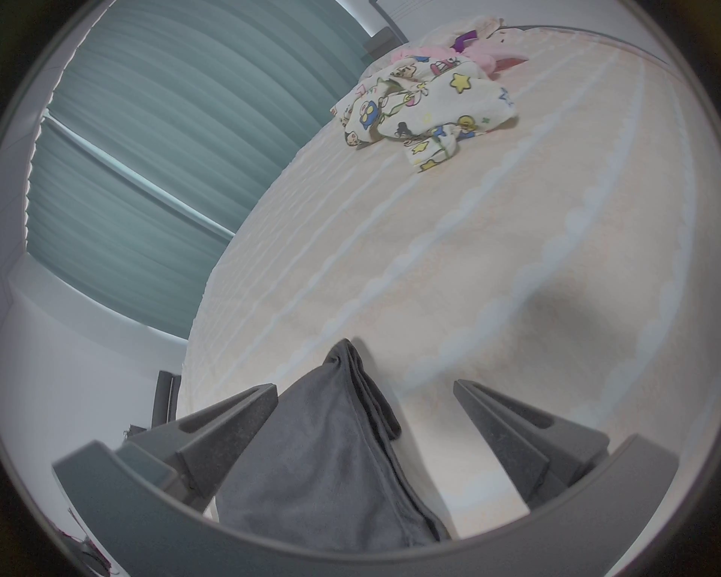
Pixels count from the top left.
Of the surface at (241, 355) and the surface at (305, 160), the one sitting further away is the surface at (305, 160).
In this image, the depth of the surface at (284, 458) is roughly 119 mm.
From the lens, the surface at (341, 179) is about 315 mm away.
